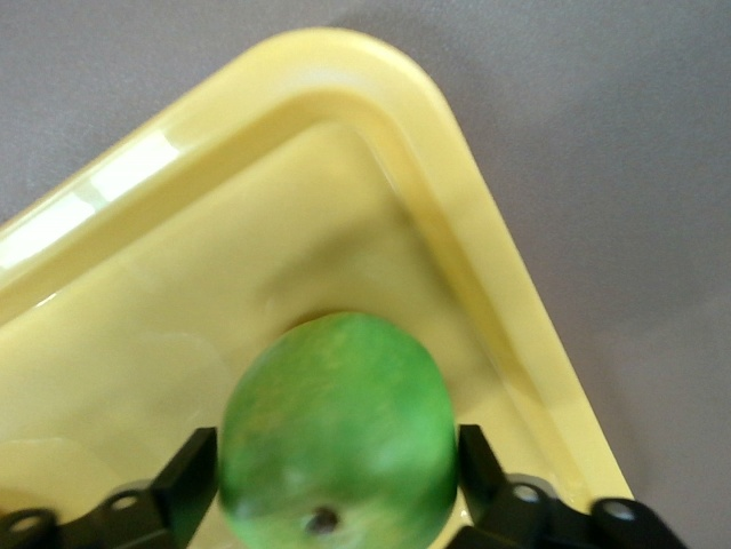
Q: Compute the up-down displacement of the bright green round apple from the gripper's pointing axis in the gripper's frame. Measure in mm.
A: 23 up
Q: Report the depth value at the bright green round apple. Measure in mm. Number only.
A: 120
